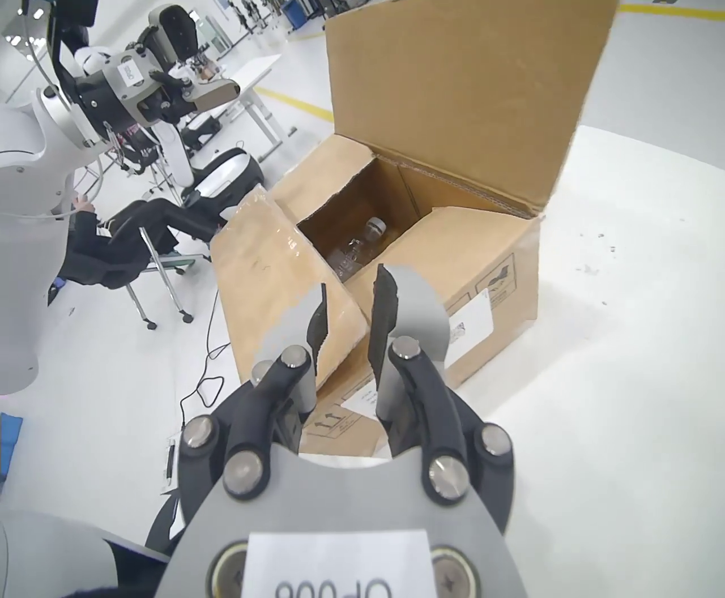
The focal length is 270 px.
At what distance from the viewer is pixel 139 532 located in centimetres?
115.8

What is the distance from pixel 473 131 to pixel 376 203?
198 millimetres

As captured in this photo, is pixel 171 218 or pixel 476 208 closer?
pixel 476 208

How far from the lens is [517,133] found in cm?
16.1

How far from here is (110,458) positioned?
149.4cm

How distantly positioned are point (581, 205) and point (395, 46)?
10.79 inches

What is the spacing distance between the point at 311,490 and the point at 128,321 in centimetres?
285.2

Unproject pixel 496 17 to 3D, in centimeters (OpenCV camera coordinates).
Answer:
(8.3, -15.5, 13.9)

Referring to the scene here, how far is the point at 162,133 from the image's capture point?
1.745 meters

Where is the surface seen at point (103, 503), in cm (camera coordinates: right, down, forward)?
(-133.7, 115.5, 135.1)

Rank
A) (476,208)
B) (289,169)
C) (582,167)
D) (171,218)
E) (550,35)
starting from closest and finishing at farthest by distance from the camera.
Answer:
(550,35) → (476,208) → (582,167) → (171,218) → (289,169)

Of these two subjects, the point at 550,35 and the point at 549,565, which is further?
the point at 549,565

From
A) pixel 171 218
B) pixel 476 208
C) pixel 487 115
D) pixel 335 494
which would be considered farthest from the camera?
pixel 171 218

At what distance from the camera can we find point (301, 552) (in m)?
0.049

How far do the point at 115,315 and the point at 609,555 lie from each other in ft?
10.630

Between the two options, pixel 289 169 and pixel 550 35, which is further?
pixel 289 169

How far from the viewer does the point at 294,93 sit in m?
3.182

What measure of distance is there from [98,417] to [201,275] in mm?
1162

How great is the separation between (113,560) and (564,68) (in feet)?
2.405

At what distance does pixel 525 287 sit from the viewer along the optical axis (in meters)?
0.215

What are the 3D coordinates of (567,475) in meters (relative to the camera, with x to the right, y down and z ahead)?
(0.179, 0.152, 0.207)

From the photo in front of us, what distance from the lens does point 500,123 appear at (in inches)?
6.59

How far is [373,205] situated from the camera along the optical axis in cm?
38.7
